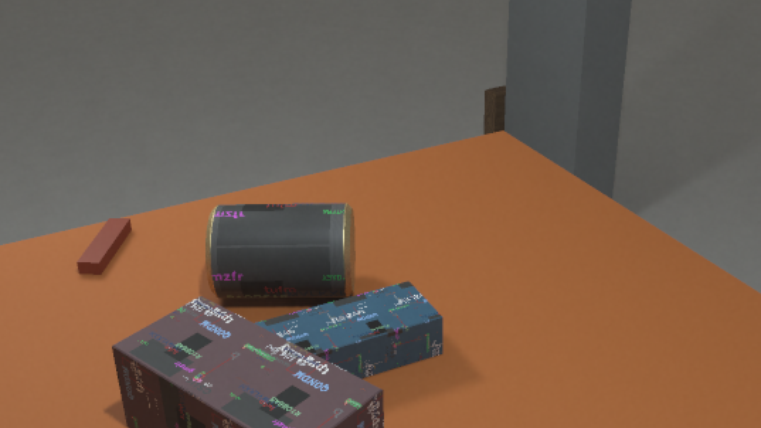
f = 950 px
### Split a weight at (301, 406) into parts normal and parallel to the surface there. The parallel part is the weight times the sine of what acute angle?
0°.

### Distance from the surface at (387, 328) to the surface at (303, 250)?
97 millimetres.

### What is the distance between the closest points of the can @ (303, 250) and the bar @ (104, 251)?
104 millimetres.

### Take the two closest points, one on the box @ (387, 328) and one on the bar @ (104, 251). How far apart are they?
190 millimetres.

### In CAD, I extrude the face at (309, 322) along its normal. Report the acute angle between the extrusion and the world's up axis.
0°.

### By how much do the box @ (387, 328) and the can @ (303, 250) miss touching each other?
23 millimetres.

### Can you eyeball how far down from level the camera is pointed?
28°.

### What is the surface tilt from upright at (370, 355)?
0°.

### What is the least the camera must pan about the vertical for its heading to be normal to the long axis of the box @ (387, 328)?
25°.

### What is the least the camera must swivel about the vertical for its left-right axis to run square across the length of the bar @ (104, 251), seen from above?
7°.

